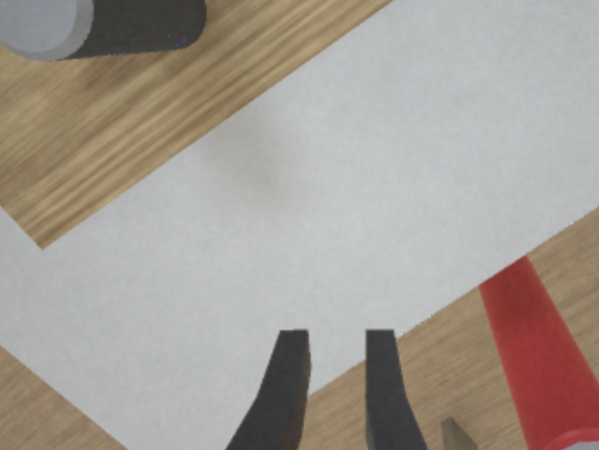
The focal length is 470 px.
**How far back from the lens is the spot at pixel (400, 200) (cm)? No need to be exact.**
35 centimetres

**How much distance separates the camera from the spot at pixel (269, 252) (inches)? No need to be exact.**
15 inches

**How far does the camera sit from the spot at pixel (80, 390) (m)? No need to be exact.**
0.49 metres

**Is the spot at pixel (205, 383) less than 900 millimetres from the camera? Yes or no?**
Yes

